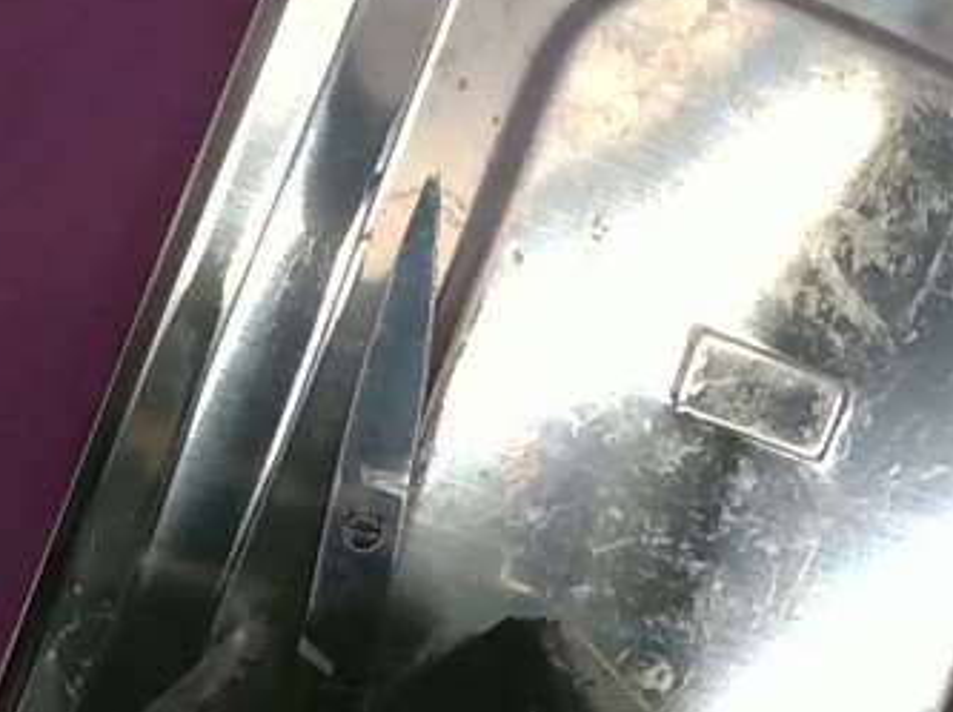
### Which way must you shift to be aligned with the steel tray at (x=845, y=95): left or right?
right

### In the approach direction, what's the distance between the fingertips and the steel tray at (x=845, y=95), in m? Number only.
0.062

